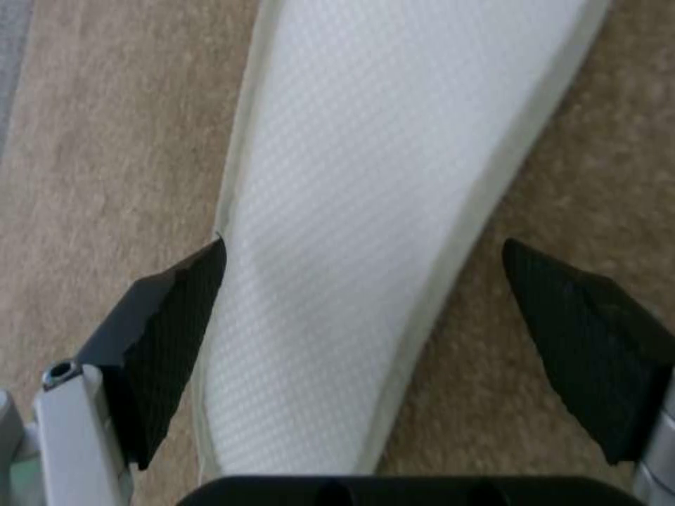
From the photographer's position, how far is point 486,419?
0.125m

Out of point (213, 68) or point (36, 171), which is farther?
point (36, 171)

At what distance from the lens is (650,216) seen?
109mm

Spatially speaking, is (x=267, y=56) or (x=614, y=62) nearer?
(x=614, y=62)

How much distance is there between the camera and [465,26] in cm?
13.8

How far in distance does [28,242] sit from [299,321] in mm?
269

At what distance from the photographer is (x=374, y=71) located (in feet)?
0.501

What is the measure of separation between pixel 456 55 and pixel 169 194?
169mm

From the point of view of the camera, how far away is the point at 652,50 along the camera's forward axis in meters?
0.114

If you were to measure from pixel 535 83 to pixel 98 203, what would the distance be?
271mm

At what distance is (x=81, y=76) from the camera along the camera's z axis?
0.284 m

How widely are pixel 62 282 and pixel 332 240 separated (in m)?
0.220

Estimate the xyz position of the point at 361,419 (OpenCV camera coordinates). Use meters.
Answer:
(0.010, 0.053, 0.144)

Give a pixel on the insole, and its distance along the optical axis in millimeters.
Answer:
(351, 245), 150 millimeters

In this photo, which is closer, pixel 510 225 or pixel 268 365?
pixel 510 225

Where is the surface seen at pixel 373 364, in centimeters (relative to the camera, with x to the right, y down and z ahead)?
(1.5, 3.5, 14.3)

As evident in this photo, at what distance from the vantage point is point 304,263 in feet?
0.519

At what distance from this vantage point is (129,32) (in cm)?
25.9
